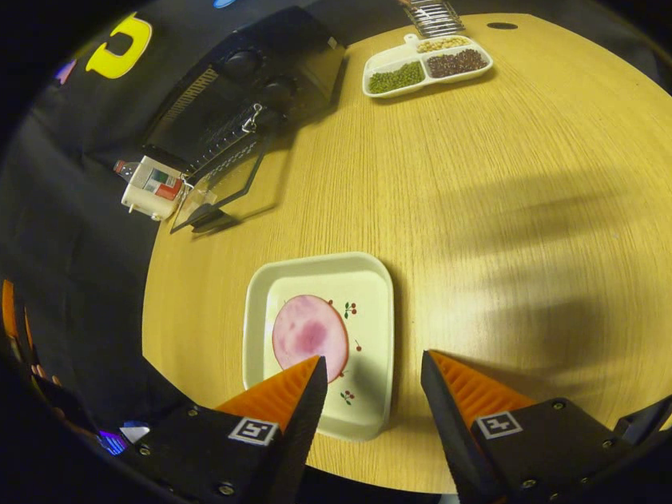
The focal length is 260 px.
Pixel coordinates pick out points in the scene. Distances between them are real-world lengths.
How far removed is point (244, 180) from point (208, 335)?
22.3 centimetres

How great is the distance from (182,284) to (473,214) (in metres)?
0.447

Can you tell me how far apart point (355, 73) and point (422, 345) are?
15.99 inches

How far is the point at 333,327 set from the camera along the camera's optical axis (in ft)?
0.574

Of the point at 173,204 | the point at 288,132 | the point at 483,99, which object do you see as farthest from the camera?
the point at 173,204

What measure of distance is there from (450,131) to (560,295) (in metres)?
0.165

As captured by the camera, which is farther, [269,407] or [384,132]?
[384,132]

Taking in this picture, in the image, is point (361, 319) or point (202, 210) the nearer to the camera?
point (361, 319)

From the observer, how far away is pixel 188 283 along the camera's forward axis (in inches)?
14.76

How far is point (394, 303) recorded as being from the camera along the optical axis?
161 millimetres

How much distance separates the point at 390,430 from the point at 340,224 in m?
0.183

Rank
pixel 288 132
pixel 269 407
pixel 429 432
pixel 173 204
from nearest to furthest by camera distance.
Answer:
pixel 269 407, pixel 429 432, pixel 288 132, pixel 173 204

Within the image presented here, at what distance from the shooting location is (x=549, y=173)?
118 mm

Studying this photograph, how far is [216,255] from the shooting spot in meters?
0.334

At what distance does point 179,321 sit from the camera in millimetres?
370

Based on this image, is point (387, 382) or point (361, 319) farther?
point (361, 319)

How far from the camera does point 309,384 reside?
110mm

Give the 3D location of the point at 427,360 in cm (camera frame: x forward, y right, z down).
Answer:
(12.1, 4.8, 6.7)

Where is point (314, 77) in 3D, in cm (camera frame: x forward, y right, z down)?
(23.7, -3.4, -23.4)

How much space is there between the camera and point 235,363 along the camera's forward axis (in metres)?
0.244

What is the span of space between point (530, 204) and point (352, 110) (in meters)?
0.236

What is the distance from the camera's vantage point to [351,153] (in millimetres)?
237

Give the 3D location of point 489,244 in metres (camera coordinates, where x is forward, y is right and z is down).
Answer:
(0.135, 0.092, -0.006)
